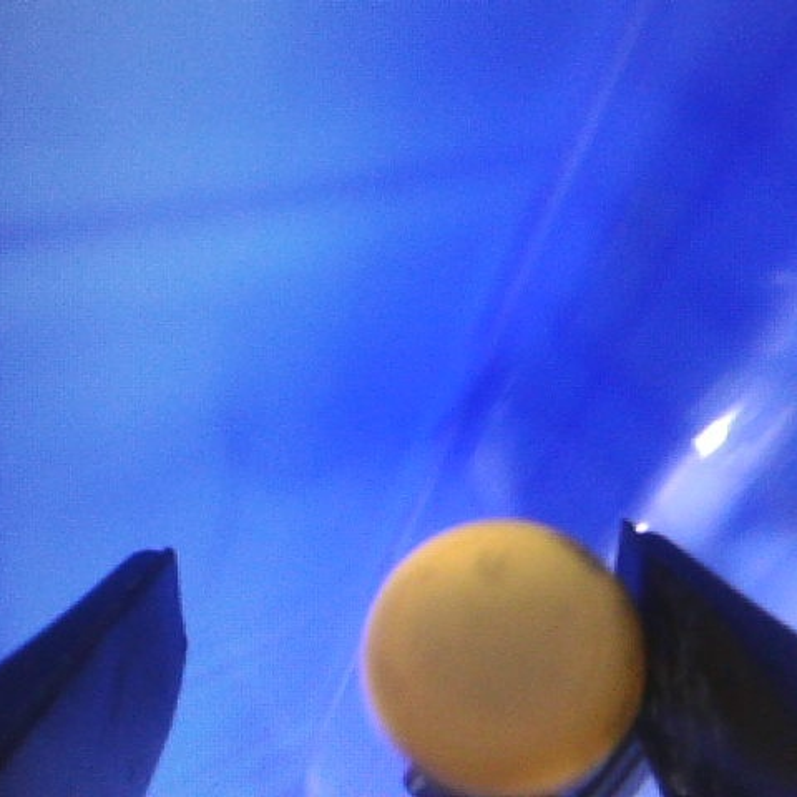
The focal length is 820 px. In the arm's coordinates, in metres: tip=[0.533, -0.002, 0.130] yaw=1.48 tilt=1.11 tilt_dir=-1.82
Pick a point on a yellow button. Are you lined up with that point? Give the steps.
Yellow button: pixel (500, 655)
Where the gripper would land, going straight down: (401, 604)
Error right in the image ≈ 0.019 m
Error up in the image ≈ 0.001 m
Image right, in the arm's axes = (cos(yaw), sin(yaw)) = (cos(1.48), sin(1.48)) = (0.091, 0.996)
Image up, in the arm's axes = (-sin(yaw), cos(yaw)) = (-0.996, 0.091)
Move = error right * image right + error up * image up = 0.019 * (0.091, 0.996) + 0.001 * (-0.996, 0.091) = (0.001, 0.019) m
New position = tip + move = (0.533, -0.002) + (0.001, 0.019) = (0.534, 0.017) m
Distance to move = sqrt(0.001^2 + 0.019^2) = 0.019 m
Lined up (within 0.02 m)? 0.019 < 0.02, so yes
